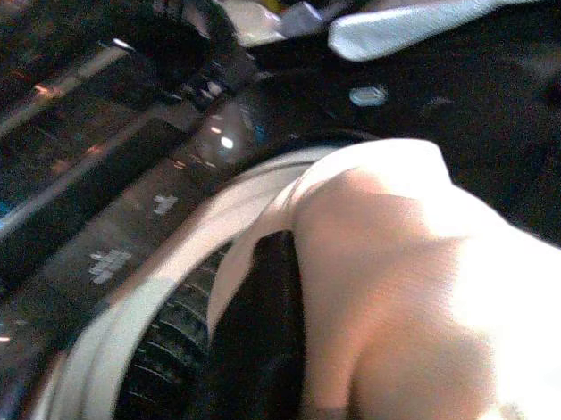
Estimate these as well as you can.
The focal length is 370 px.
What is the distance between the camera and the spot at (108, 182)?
36.0 cm.

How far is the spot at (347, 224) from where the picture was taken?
7.7 cm.

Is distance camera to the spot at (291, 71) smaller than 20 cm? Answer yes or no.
No.

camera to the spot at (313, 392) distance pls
5.8 cm.

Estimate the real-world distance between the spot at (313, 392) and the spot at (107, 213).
36.0 cm.

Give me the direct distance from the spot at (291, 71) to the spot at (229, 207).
17.1 cm.

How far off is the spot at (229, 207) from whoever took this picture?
44.0 cm.

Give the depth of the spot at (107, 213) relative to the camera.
36.8 cm.

